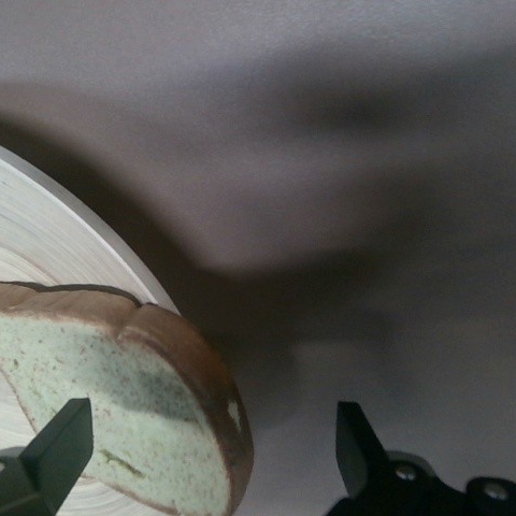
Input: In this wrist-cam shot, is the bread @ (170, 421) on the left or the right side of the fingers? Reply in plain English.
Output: Relative to my fingers, the bread is on my left.
